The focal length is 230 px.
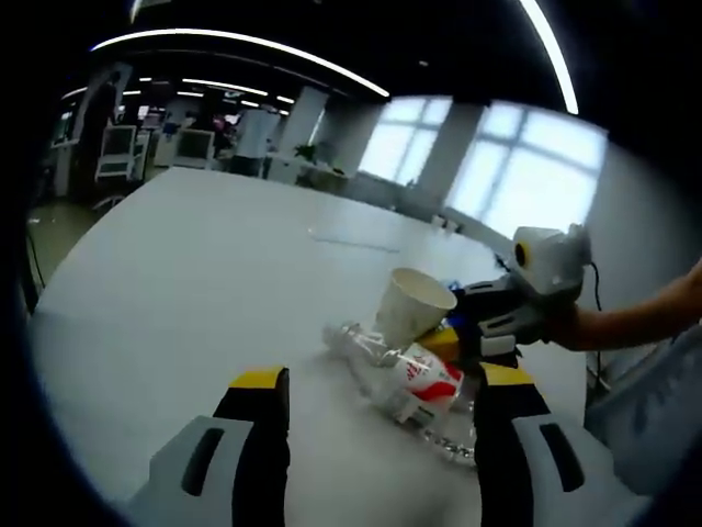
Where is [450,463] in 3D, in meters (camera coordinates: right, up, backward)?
(0.060, -0.153, -0.129)

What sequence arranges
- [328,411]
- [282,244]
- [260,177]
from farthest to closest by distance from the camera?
1. [260,177]
2. [282,244]
3. [328,411]

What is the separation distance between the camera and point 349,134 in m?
4.720

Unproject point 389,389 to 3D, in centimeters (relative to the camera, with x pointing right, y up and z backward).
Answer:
(1.1, -8.3, -14.8)

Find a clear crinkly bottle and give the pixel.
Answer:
(410,383)

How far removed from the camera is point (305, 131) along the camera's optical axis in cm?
467.0

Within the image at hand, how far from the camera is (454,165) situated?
9.242 ft

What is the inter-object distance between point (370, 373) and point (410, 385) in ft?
0.222

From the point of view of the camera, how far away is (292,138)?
4.609 meters

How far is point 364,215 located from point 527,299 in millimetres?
743

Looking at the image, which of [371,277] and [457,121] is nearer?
[371,277]

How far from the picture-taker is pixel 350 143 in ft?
15.300

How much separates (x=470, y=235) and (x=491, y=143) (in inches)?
50.16

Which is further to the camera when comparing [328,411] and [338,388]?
[338,388]

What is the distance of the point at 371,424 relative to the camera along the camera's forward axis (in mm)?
150

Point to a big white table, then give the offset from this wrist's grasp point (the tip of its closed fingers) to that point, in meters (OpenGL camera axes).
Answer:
[197,296], offset (-0.176, 0.023, -0.062)

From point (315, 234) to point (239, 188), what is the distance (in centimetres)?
36.4

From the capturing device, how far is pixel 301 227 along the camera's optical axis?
0.486 metres

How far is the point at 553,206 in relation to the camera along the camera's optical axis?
73.05 inches
